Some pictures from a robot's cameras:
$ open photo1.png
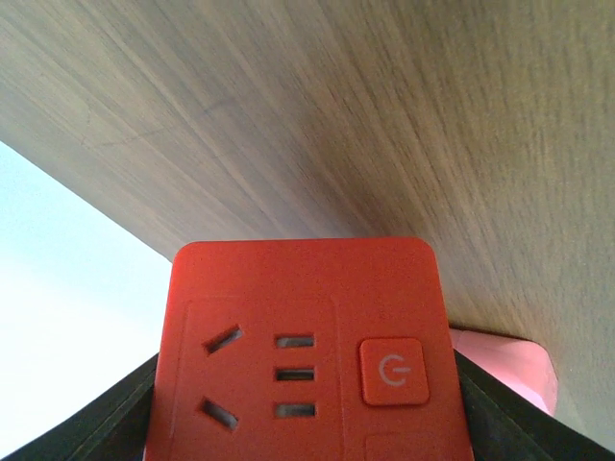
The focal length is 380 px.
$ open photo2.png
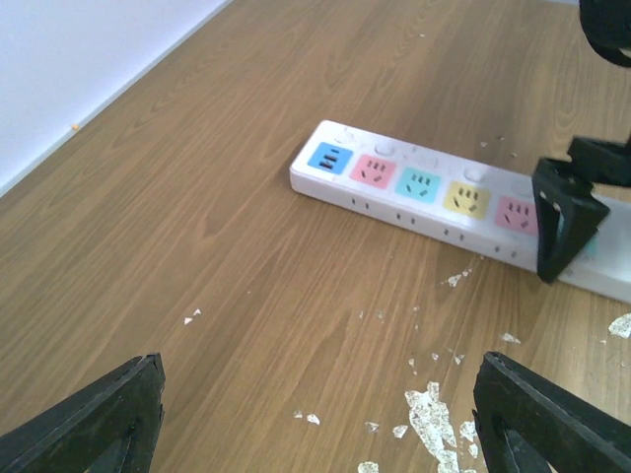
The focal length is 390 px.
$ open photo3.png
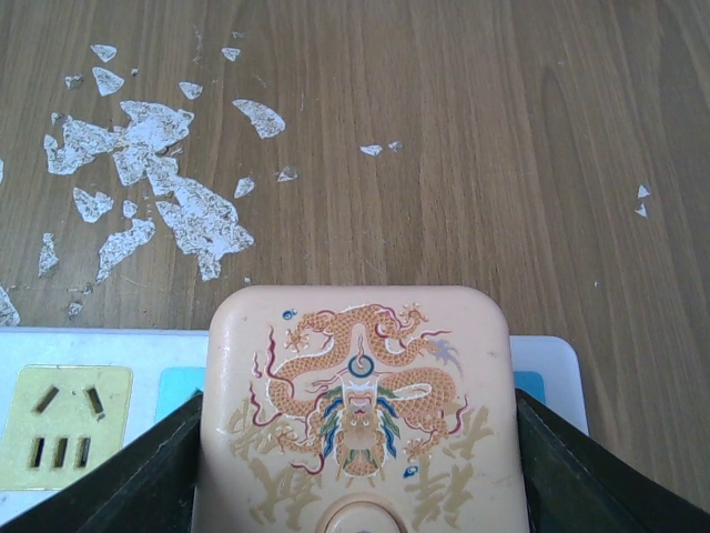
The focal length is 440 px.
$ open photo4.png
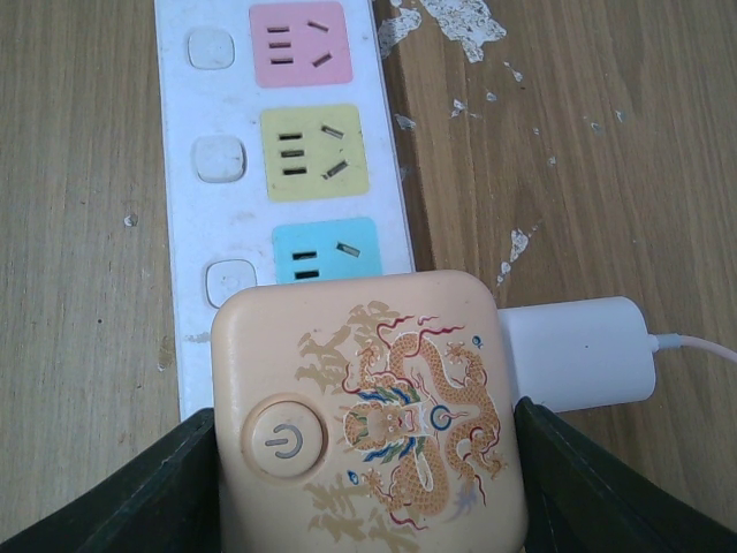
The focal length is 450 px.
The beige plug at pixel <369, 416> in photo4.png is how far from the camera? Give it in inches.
3.2 inches
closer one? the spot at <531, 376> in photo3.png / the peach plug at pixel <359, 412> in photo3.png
The peach plug at pixel <359, 412> in photo3.png
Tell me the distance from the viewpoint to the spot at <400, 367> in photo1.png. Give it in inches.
2.7 inches
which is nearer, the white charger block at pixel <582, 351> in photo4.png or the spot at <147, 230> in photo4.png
The white charger block at pixel <582, 351> in photo4.png
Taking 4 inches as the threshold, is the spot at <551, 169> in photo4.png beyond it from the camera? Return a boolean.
True
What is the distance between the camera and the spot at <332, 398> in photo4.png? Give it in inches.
3.2 inches
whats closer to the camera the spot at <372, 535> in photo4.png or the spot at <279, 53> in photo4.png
The spot at <372, 535> in photo4.png
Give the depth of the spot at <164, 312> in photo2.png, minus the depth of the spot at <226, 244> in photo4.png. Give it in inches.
6.7 inches
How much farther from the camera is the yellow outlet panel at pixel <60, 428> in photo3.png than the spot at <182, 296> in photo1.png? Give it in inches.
1.9 inches
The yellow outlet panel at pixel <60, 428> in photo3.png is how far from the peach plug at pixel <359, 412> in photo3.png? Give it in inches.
4.0 inches
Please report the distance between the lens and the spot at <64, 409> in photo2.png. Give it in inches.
2.6 inches
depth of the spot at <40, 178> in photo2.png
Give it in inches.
16.0 inches
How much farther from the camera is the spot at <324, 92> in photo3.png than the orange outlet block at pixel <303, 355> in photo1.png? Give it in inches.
5.2 inches
